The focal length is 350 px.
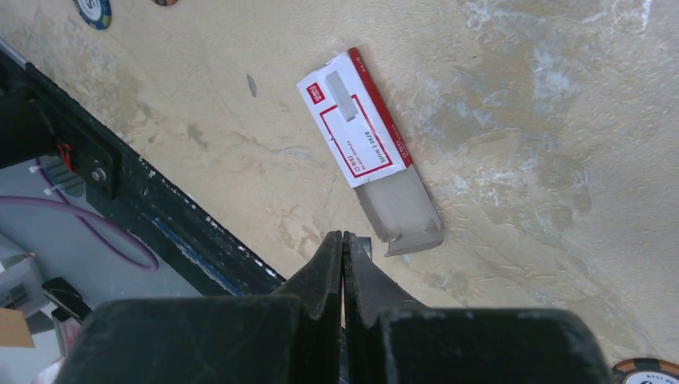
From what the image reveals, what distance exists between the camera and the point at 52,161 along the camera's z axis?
15.92 inches

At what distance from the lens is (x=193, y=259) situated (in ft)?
1.15

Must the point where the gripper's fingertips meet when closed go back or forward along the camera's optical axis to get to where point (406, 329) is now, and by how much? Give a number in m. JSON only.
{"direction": "back", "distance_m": 0.116}

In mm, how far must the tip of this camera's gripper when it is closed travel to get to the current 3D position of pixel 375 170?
67

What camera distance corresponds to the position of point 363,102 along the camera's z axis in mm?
179

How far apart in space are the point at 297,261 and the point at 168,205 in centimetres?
14.7

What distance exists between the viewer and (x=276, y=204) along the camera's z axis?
26.5 centimetres

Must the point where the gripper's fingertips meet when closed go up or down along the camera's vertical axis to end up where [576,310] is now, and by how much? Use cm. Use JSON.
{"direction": "down", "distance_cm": 3.7}

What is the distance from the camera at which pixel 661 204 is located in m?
0.15

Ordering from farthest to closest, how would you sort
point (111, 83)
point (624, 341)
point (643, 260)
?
point (111, 83) → point (624, 341) → point (643, 260)

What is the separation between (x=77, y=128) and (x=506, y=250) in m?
0.38

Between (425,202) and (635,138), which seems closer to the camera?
(635,138)

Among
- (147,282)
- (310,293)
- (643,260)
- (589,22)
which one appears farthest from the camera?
(147,282)

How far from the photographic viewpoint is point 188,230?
337mm

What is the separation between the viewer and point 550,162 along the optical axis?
0.16 meters

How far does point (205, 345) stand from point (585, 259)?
0.653 feet

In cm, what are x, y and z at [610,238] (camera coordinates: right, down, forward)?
(12.8, 2.0, 16.6)

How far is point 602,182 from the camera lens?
156 millimetres

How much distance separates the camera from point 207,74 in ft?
0.78

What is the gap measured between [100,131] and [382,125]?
11.58 inches

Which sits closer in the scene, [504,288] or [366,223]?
[504,288]

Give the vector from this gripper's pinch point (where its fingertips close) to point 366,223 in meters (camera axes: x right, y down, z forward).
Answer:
(0.015, -0.008, 0.085)

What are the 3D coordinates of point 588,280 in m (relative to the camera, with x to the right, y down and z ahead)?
(0.127, 0.044, 0.180)

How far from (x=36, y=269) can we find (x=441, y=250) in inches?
28.77

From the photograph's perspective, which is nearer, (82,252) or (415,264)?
(415,264)

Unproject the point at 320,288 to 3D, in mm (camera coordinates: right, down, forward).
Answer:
(-6, 22, 85)

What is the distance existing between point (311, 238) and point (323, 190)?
0.05 metres
